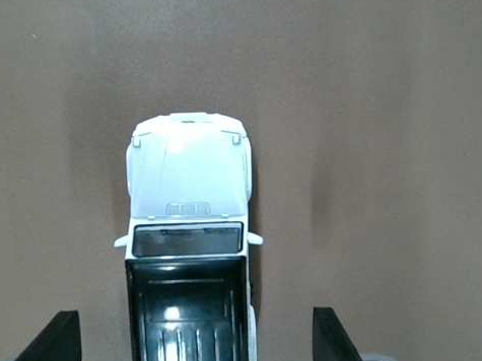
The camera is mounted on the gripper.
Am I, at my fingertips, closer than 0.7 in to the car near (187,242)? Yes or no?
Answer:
No
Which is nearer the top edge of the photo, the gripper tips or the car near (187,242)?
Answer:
The car near (187,242)
